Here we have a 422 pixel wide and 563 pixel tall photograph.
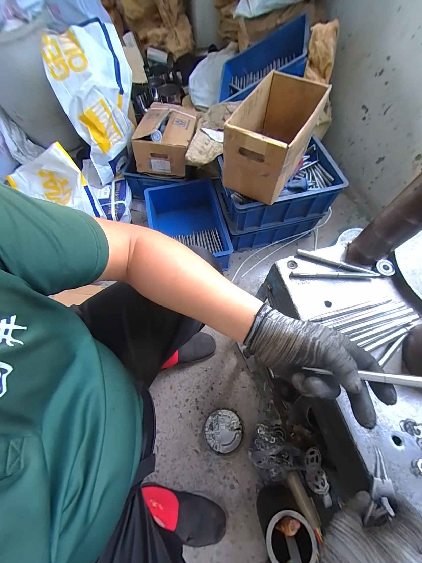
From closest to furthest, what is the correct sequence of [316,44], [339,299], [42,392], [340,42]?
[42,392] → [339,299] → [316,44] → [340,42]

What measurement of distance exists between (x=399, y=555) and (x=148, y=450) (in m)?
0.347

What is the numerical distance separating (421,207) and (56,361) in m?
0.535

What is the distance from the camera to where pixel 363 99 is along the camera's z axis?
967 mm

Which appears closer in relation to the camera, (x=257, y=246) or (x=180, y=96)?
(x=257, y=246)

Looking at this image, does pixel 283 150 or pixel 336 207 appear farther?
pixel 336 207

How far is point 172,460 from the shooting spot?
0.688m

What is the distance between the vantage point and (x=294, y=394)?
0.660 meters

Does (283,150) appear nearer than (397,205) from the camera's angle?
No

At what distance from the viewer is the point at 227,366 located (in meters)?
0.791

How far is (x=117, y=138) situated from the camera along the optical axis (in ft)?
3.050

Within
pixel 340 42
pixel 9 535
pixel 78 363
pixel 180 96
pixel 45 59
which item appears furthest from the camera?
pixel 180 96

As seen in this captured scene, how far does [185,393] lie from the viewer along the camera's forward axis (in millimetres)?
761

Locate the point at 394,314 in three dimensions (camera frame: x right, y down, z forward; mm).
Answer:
(329, 60, 395)

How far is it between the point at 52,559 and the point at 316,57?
1.396m

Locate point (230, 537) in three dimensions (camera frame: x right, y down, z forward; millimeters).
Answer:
(55, 716, 618)

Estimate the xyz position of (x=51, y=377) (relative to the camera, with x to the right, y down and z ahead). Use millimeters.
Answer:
(-186, 112, 258)

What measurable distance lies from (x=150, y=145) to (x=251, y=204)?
1.600 feet

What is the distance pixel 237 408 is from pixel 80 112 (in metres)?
1.206

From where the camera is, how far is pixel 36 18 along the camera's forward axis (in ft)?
3.093

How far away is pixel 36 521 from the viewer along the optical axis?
205mm

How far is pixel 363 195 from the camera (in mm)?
1073

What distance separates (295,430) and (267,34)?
1.577 metres
